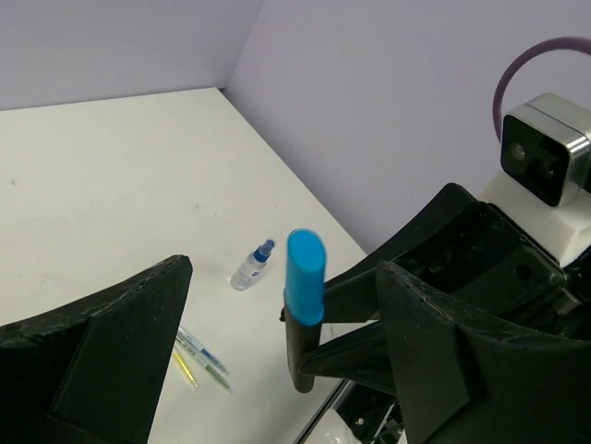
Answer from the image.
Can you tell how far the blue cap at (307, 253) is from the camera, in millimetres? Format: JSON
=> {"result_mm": 145}
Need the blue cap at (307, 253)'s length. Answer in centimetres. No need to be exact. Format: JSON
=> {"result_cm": 4}
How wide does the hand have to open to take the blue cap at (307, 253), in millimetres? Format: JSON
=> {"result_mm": 16}
